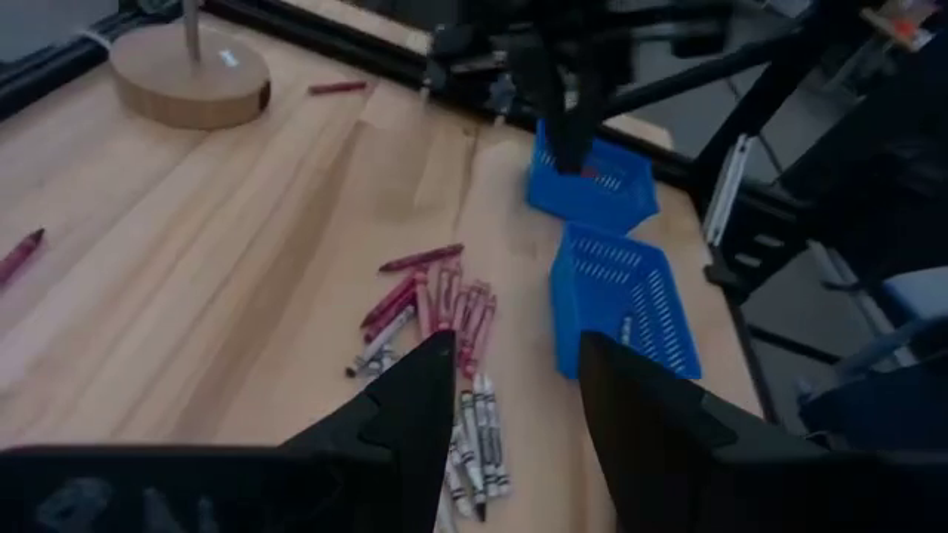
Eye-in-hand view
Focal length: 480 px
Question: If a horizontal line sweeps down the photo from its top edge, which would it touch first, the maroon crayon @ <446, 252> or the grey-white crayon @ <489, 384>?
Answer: the maroon crayon

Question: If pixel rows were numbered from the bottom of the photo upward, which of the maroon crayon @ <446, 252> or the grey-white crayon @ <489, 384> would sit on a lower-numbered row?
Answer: the grey-white crayon

